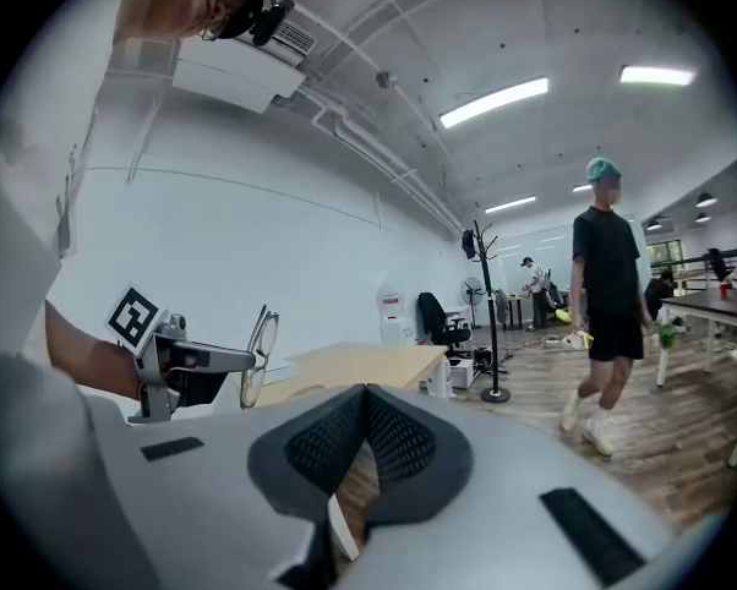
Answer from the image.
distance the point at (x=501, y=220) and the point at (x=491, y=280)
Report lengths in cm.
170.8 cm or so.
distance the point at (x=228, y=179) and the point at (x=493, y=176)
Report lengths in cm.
505.4 cm or so.
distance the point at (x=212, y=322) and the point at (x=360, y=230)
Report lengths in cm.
178.0 cm or so.
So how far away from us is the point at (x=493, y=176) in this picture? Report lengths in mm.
It's roughly 3432 mm from the lens.
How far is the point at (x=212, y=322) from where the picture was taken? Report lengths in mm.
The depth is 966 mm.
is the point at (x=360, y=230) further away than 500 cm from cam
Nope
